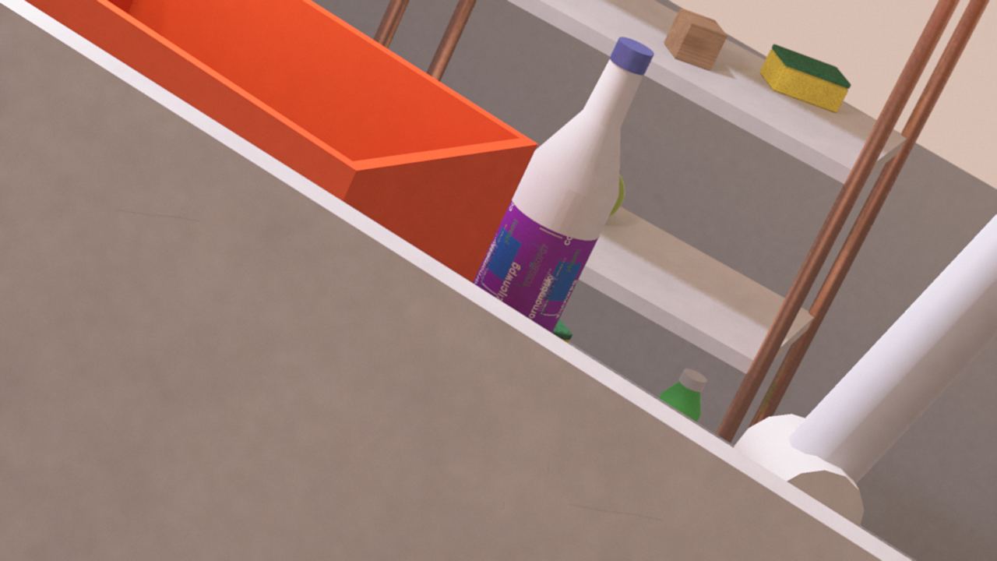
* **the bottle @ (564, 199) depth:** 2.21 m.
* **deeper of the spot at pixel (681, 12) and the spot at pixel (423, 108):** The spot at pixel (681, 12).
* **the spot at pixel (519, 216) depth value:** 2.23 m.
* **depth at the spot at pixel (384, 123):** 2.21 m.
* **the spot at pixel (234, 116) depth value:** 1.97 m.
